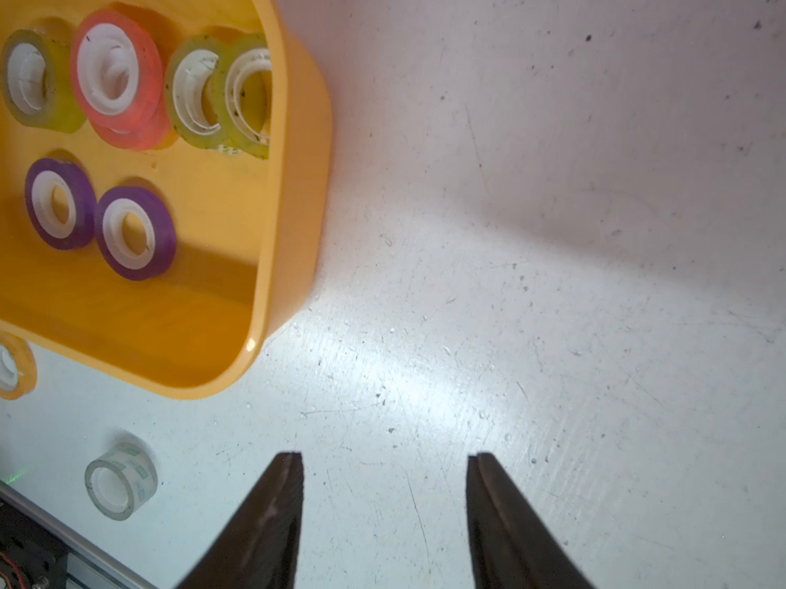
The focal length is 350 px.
The end effector points straight at the purple tape roll @ [125, 200] after shifting 161 millimeters to the left and 30 millimeters up.
The off-center distance of the orange tape roll @ [10, 382] from the gripper centerline is 312 millimeters to the left.
As far as I can tell, the purple tape roll @ [125, 200] is 209 millimeters from the camera.
